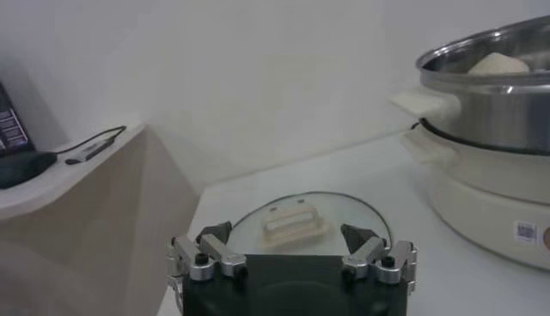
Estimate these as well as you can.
| viewer distance to the spot at x=142, y=90 | 0.617 m |
| the spot at x=121, y=266 camera range | 0.822 m |
| 3D dist the spot at x=472, y=60 to the spot at x=33, y=279 | 1.194 m |
| camera depth of the spot at x=33, y=279 | 0.825 m |
| straight-line distance the spot at x=121, y=266 to the spot at x=441, y=57 | 0.929 m |
| camera-nearest of the spot at x=70, y=55 and the spot at x=441, y=57 | The spot at x=441, y=57 |
| camera range to the spot at x=472, y=60 | 0.408 m |
| camera depth of the spot at x=443, y=273 | 0.332 m |
